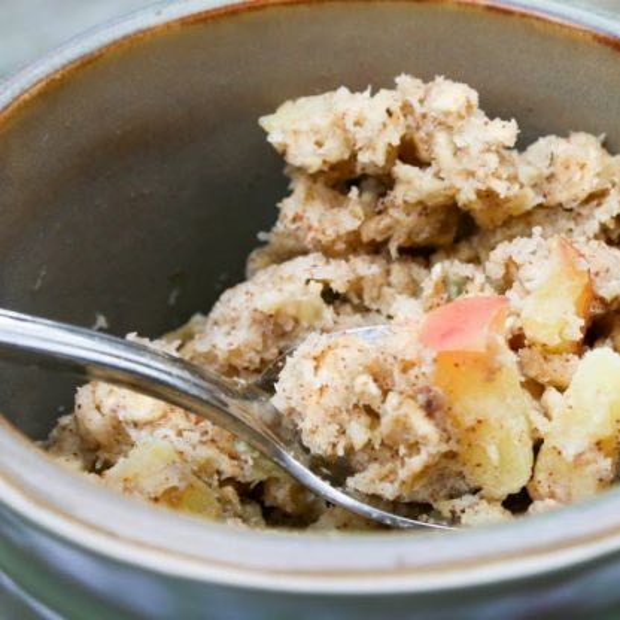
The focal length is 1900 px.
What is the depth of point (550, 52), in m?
0.207
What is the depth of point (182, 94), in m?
0.210
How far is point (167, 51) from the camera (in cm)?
20.6
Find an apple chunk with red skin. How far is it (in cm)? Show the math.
Position in the image: (482, 392)
Edge pixels: (459, 300), (507, 494)
Apparent size = sqrt((507 - 459)^2 + (494 - 300)^2) = 200 px
True size ≈ 1.9 cm
Depth = focal length * true size / apparent size = 1900 * 1.9 / 200 = 18.1 cm
